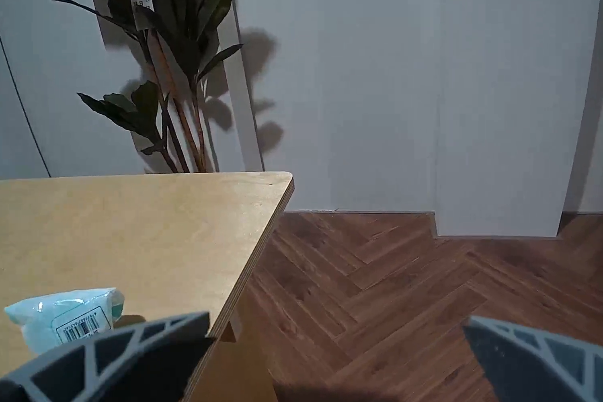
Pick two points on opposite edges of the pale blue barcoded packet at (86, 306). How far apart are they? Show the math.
Actual size ≈ 7.8 cm
Endpoints: (21, 330), (122, 294)
Size in pixels = √((122 - 21)² + (330 - 294)²) = 107 px
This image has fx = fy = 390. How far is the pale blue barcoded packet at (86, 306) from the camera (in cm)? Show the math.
Depth = focal length × actual size / size in pixels = 390 × 7.8 / 107 = 28.4 cm
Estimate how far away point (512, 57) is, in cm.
124.8
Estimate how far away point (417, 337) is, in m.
1.195
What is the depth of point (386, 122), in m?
1.625
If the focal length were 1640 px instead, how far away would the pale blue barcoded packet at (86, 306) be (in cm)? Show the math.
Depth = focal length × actual size / size in pixels = 1640 × 7.8 / 107 = 119.6 cm
